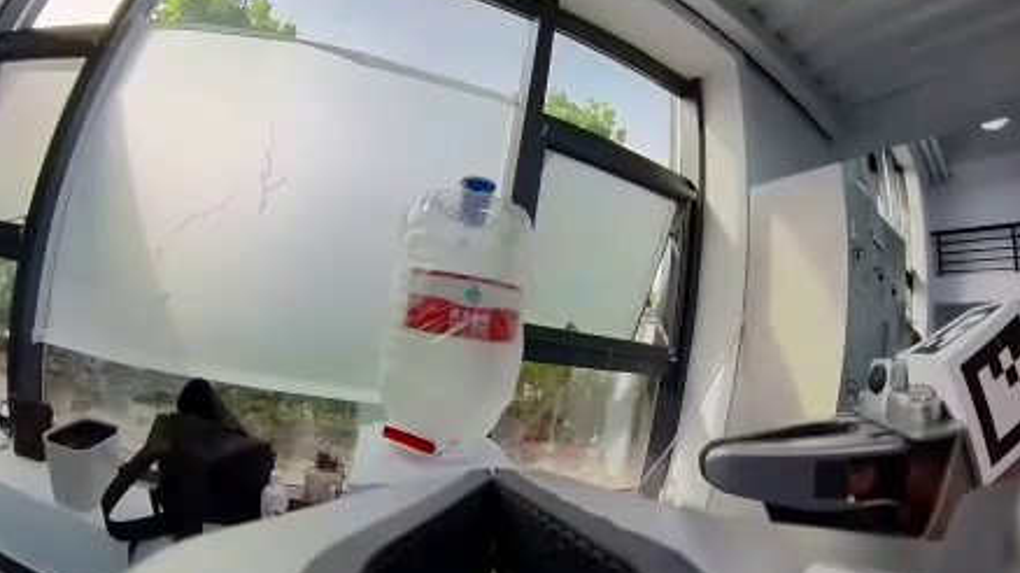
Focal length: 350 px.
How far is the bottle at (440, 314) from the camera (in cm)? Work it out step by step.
Physical size ≈ 21.7 cm
Edges: (393, 309), (520, 323)
Apparent size = √((520 − 393)² + (323 − 309)²) = 128 px
Distance from the camera = focal length × physical size / apparent size = 350 × 21.7 / 128 = 59.3 cm
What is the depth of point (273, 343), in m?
1.036
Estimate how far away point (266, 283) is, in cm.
102.7
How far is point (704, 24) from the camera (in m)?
1.325
